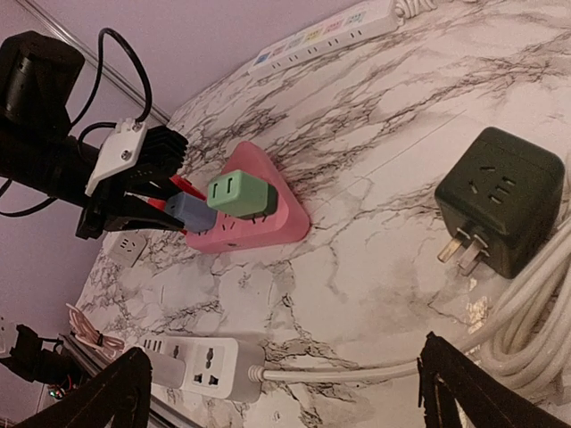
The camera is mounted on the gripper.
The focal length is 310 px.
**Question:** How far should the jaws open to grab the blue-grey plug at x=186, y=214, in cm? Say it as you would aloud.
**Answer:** three centimetres

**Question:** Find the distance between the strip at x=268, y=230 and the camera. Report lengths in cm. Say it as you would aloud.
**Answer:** twenty-six centimetres

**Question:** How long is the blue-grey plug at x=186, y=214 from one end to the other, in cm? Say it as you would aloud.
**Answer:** five centimetres

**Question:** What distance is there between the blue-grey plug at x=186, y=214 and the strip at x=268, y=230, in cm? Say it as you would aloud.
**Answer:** nine centimetres

